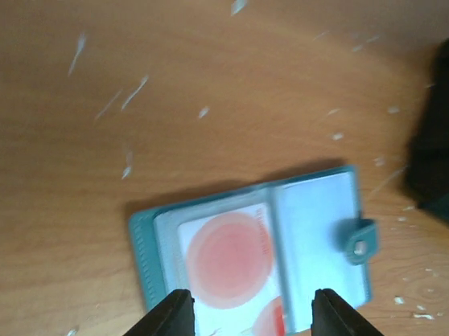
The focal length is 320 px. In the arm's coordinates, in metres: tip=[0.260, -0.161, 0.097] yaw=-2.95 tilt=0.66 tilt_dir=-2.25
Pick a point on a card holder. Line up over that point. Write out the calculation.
Card holder: pixel (253, 249)
Going straight down, the gripper lands at: (176, 259)
Offset right in the picture ≈ 0.045 m
Offset up in the picture ≈ 0.000 m
Picture right, in the arm's axes = (cos(yaw), sin(yaw)) = (cos(-2.95), sin(-2.95)) = (-0.982, -0.190)
Picture up, in the arm's axes = (-sin(yaw), cos(yaw)) = (0.190, -0.982)
Move = offset right * picture right + offset up * picture up = 0.045 * (-0.982, -0.190) + 0.000 * (0.190, -0.982) = (-0.044, -0.009) m
New position = tip + move = (0.260, -0.161) + (-0.044, -0.009) = (0.216, -0.170) m
Length of the move = sqrt((-0.044)^2 + (-0.009)^2) = 0.045 m
Lined up to begin with (within 0.02 m)? 0.045 >= 0.02, so no
